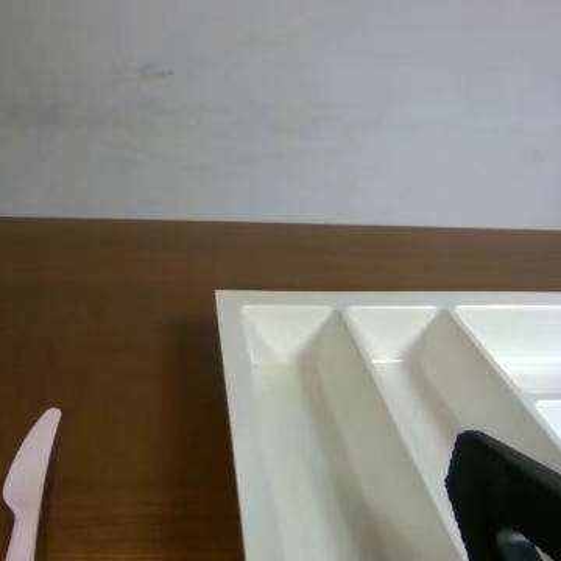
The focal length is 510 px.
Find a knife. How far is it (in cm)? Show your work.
Location: (30, 466)
Opposite edges: (6, 479), (45, 487)
Apparent span = sqrt((45 - 6)^2 + (487 - 479)^2) = 40 px
True span: about 2.3 cm
Distance = focal length * true span / apparent span = 510 * 2.3 / 40 = 29.3 cm
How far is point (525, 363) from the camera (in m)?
0.40
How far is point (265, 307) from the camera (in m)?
0.37
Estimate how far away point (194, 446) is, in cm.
31.2
